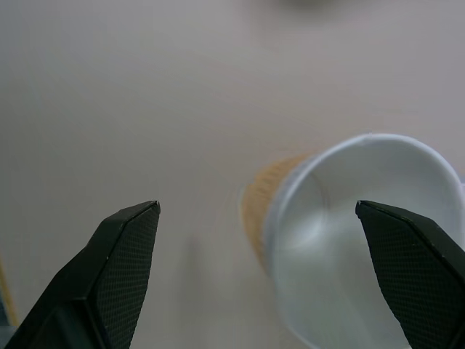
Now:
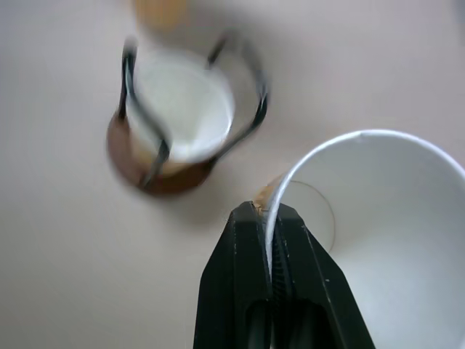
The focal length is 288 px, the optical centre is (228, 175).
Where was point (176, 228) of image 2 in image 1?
[266, 21]
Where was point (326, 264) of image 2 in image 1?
on the gripper
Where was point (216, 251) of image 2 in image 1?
on the gripper
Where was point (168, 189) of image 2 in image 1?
out of view
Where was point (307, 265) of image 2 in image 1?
on the gripper
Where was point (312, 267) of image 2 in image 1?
on the gripper
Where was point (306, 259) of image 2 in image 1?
on the gripper
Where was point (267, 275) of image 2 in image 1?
on the gripper
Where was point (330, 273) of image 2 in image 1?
on the gripper
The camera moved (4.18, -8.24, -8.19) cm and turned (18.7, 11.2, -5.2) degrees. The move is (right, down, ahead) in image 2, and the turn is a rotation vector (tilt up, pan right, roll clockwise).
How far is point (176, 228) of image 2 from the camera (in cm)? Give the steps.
Match in image 1: (266, 21)
Lens distortion: small
Corrected for the turn = (266, 21) rotated by (-18.7, -11.2, 5.2) degrees = (216, 129)
Disparity in y = 129 - 228 = -99 px
Pixels from centre = 129 - 175 = -46 px
Depth = (focal length * move down - pixels from centre * move ahead) / disparity = (288 * (-8.24) - (-46) * (-8.19)) / (-99) = (-2373.12 - 376.74) / (-99) = -2749.86 / (-99) = 27.8 cm
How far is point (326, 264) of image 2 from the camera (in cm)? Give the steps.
Match in image 1: it moves with the camera, so can't triangulate
Estimated depth ~ 6.5 cm
